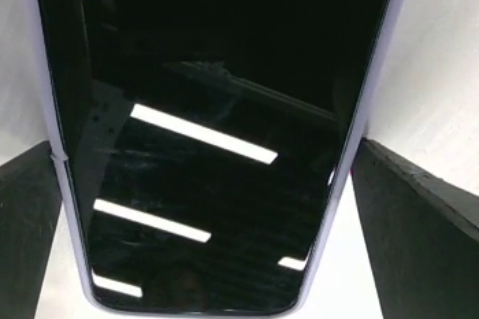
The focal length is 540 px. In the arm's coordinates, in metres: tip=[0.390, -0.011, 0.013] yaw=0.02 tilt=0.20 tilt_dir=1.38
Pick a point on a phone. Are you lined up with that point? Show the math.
Phone: pixel (211, 93)
Spot straight below the gripper: (208, 150)
Error right in the picture ≈ 0.001 m
Error up in the picture ≈ 0.029 m
Picture right, in the arm's axes = (cos(yaw), sin(yaw)) = (cos(0.02), sin(0.02)) = (1.000, 0.020)
Picture up, in the arm's axes = (-sin(yaw), cos(yaw)) = (-0.020, 1.000)
Move = error right × picture right + error up × picture up = 0.001 × (1.000, 0.020) + 0.029 × (-0.020, 1.000) = (0.000, 0.029) m
New position = tip + move = (0.390, -0.011) + (0.000, 0.029) = (0.390, 0.018) m
Distance to move = √(0.000² + 0.029²) = 0.029 m
Lined up (within 0.02 m)? 0.029 ≥ 0.02, so no
